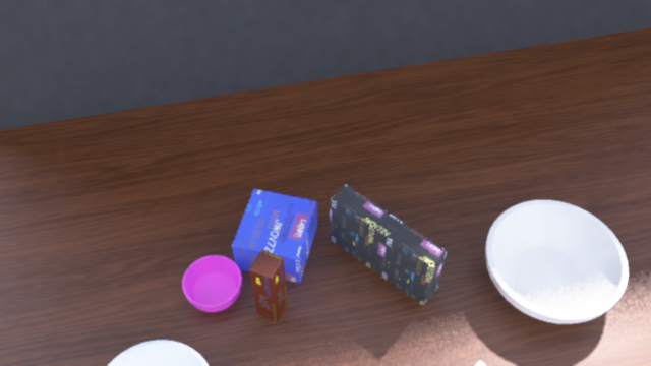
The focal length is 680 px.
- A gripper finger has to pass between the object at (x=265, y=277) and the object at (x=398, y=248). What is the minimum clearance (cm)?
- 8cm
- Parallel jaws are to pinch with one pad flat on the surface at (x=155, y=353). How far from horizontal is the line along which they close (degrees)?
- 39°
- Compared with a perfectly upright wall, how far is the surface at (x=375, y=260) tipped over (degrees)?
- 0°
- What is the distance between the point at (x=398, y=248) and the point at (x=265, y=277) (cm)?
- 12cm
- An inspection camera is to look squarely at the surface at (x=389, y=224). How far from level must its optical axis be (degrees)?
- 90°
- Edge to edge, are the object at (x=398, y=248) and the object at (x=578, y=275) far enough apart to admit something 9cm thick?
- no
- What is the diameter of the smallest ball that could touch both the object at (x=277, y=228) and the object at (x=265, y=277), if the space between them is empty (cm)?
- 2cm
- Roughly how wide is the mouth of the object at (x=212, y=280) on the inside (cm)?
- 5cm
